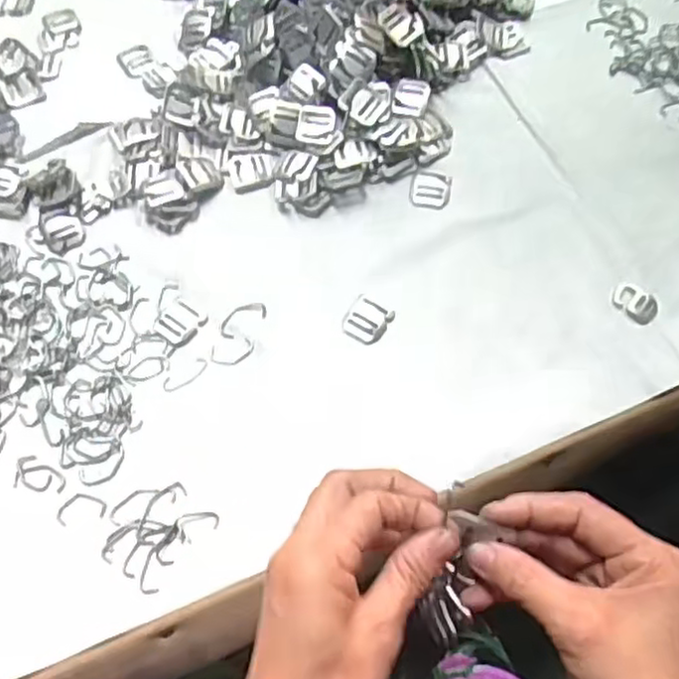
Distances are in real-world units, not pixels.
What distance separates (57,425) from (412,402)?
24.7cm

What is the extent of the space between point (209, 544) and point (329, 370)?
0.469 ft

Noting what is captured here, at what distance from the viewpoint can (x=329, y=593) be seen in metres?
0.271

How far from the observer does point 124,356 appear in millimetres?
505

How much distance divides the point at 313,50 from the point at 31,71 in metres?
0.261

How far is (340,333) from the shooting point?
510 mm

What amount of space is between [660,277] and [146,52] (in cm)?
49.1

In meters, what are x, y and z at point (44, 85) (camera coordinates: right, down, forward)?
(-0.267, -0.229, 0.630)

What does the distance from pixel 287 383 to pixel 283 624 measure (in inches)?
9.41

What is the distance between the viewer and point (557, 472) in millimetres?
476

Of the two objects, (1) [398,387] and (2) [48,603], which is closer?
(2) [48,603]

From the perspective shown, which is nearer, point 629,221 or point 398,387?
point 398,387

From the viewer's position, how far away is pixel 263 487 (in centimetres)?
46.3

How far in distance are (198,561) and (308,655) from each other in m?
0.196

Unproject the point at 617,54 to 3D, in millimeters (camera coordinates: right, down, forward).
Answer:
(250, -257, 626)

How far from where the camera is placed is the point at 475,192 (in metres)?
0.558

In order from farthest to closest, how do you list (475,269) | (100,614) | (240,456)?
1. (475,269)
2. (240,456)
3. (100,614)

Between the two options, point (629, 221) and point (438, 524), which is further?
point (629, 221)

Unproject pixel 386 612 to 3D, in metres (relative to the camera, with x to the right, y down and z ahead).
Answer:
(0.019, 0.110, 0.279)

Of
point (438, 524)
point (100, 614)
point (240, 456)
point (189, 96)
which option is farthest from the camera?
point (189, 96)

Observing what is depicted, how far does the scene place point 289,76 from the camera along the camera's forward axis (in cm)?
59.1

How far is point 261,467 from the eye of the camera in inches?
18.52

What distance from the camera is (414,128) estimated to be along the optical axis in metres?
0.568
